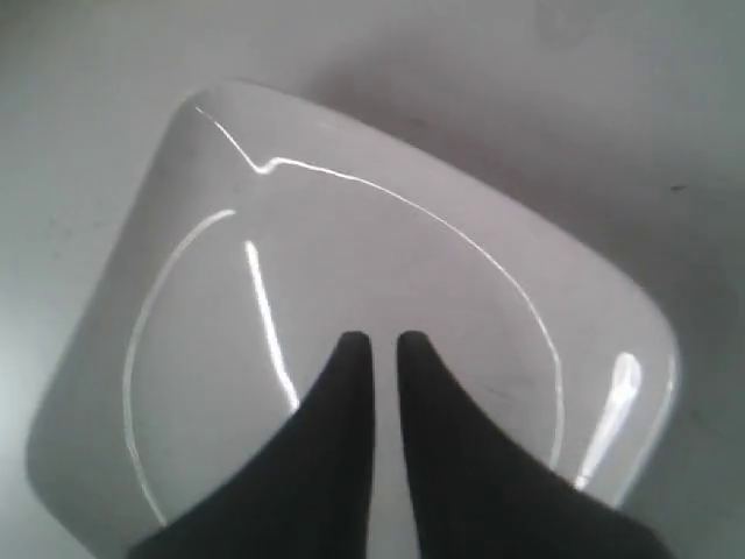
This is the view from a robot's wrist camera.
If the jaws kept going straight ahead, would they pass within 0.04 m of the plate located at (350, 257)? Answer yes or no. Yes
What is the forward (approach-axis) distance from the jaw tips to the plate located at (350, 257) in meters? 0.141 m
